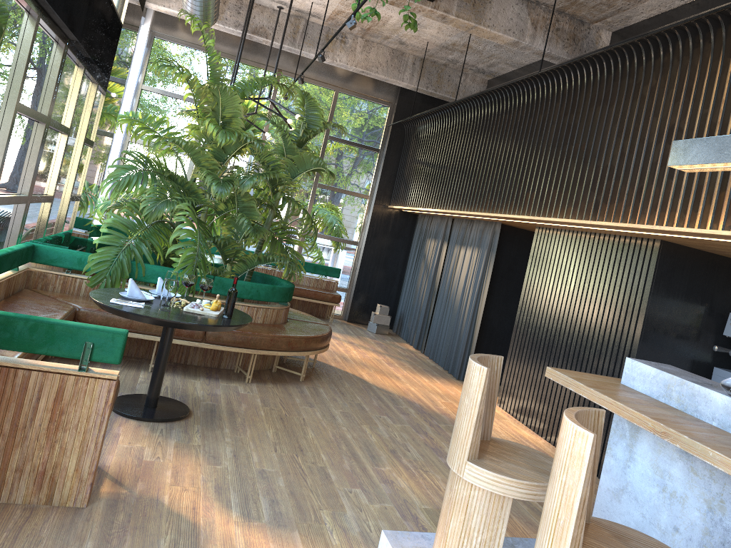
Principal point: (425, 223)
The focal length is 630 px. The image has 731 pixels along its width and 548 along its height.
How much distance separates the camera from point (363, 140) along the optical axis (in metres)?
10.8

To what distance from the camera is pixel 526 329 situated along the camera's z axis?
6.78 meters

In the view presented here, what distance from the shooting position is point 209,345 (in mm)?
5451

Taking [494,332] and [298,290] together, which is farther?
[298,290]

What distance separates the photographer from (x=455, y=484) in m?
2.78

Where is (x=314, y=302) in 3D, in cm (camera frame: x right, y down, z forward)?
(-183, 131, 1044)

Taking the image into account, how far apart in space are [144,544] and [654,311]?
3.97 meters

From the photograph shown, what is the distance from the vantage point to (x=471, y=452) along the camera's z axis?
2712mm

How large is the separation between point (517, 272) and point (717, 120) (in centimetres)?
420

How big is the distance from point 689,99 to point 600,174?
3.22 ft

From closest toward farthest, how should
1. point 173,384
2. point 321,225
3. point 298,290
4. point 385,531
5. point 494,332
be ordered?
point 385,531 → point 173,384 → point 494,332 → point 298,290 → point 321,225

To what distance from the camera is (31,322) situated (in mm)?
2922

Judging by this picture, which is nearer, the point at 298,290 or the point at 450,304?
the point at 450,304

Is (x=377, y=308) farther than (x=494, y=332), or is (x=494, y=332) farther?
(x=377, y=308)

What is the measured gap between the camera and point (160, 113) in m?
9.69

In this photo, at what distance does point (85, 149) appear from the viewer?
18.3 feet

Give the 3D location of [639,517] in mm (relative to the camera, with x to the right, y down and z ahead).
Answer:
(1090, 1502, 3232)

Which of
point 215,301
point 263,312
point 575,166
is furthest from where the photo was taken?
point 263,312

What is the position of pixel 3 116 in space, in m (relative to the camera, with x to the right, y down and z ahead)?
(-2.99, -0.76, 4.49)

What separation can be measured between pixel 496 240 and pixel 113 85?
4.48 meters

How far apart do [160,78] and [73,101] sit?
4.38 metres

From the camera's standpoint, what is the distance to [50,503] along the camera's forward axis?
2958 mm

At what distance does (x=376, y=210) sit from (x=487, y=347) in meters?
3.56
